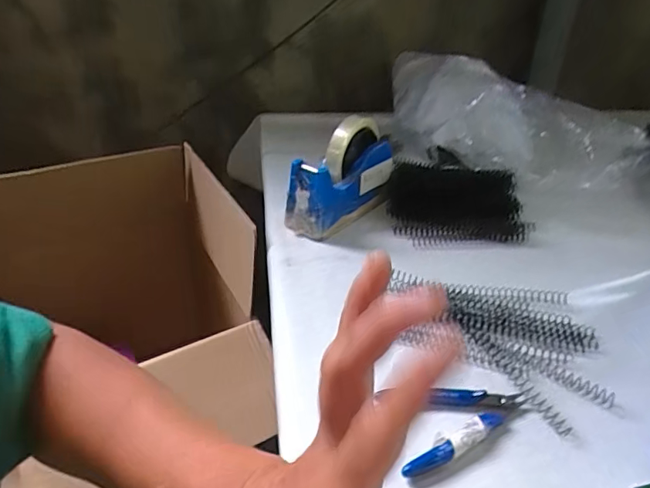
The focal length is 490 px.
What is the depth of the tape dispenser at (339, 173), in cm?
59.5
